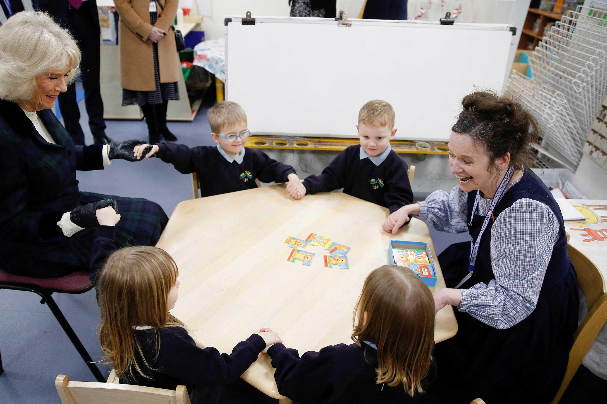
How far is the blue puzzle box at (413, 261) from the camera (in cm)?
160.3
